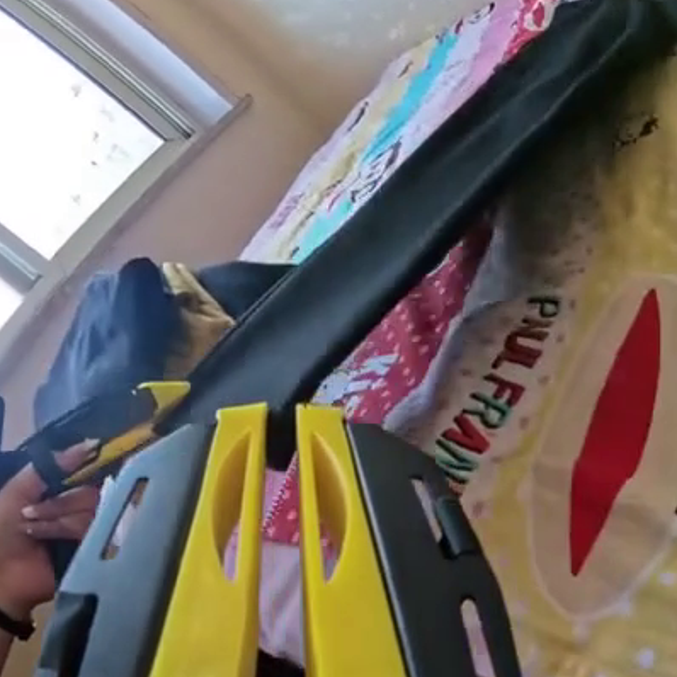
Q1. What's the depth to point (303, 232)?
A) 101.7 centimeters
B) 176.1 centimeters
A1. A

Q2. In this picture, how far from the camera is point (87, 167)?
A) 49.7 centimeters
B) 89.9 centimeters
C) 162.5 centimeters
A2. C

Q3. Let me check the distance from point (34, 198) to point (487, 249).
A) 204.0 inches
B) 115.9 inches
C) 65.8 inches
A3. C

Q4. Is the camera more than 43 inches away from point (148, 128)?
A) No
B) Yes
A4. B

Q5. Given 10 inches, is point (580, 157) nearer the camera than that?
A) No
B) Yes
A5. A

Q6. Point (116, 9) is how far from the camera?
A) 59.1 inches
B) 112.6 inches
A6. A

